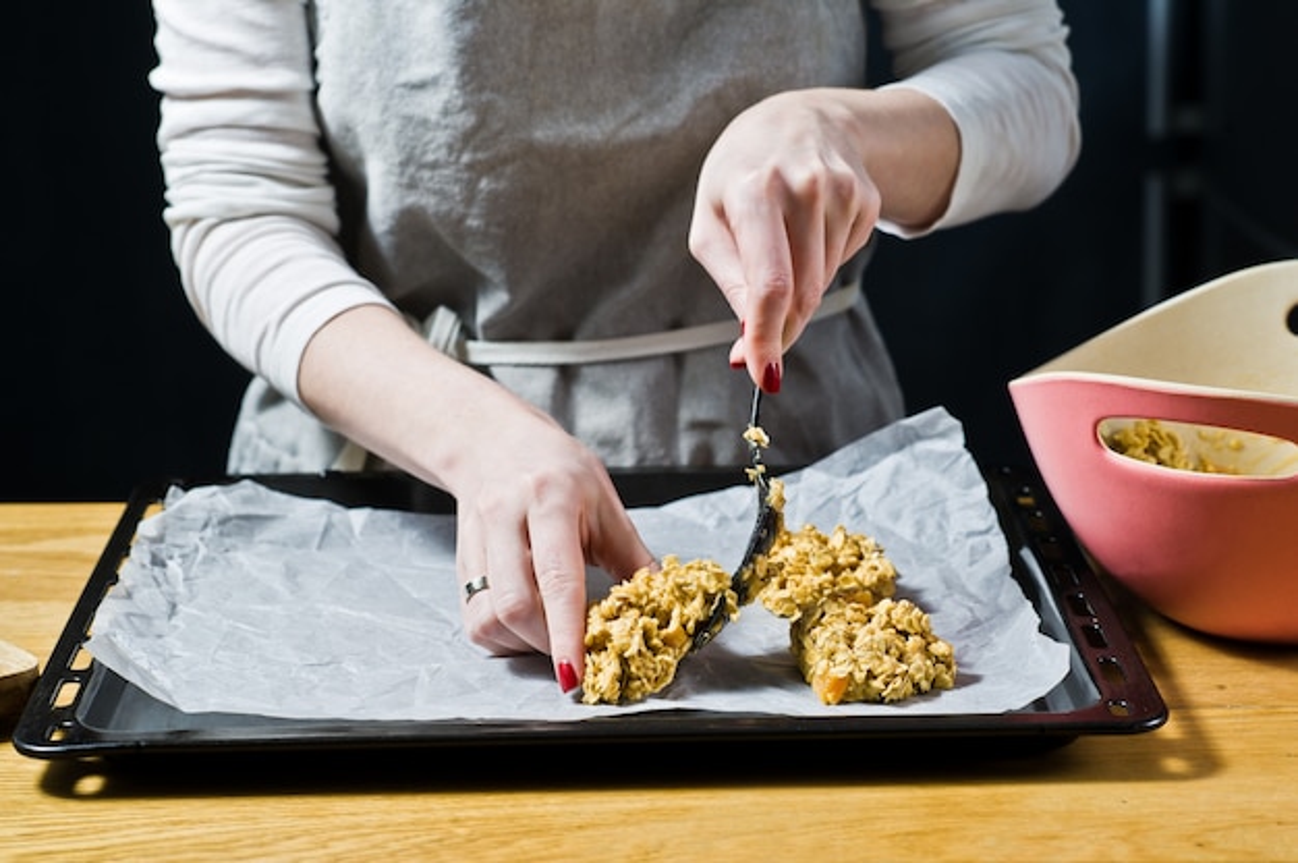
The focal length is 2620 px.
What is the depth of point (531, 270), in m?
1.295
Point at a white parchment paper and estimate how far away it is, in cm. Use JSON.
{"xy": [411, 650], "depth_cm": 109.8}
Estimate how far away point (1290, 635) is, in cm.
106.8
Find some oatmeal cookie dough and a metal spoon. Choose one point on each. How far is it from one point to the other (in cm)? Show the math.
Oatmeal cookie dough: pixel (869, 652), depth ~ 103.0 cm
Metal spoon: pixel (757, 536), depth ~ 108.9 cm
Offset across the image ~ 6.0 cm
Depth offset = 108.9 - 103.0 = 5.9 cm
Total distance = sqrt(offset across the image**2 + depth offset**2) = sqrt(6.0**2 + 5.9**2) = 8.4 cm
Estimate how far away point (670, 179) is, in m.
1.293
